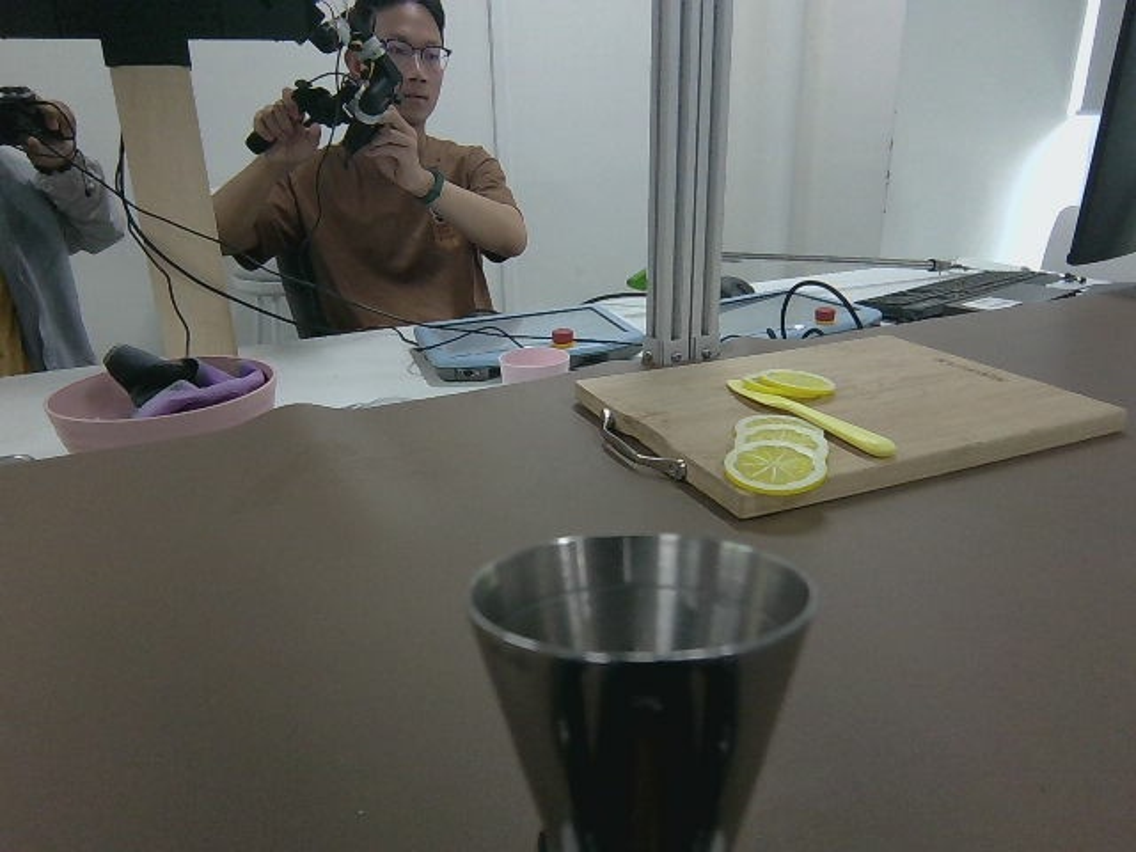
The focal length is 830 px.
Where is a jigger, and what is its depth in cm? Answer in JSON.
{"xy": [693, 616], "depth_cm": 19.1}
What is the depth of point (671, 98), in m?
0.68
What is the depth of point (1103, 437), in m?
0.58
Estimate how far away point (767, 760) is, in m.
0.30
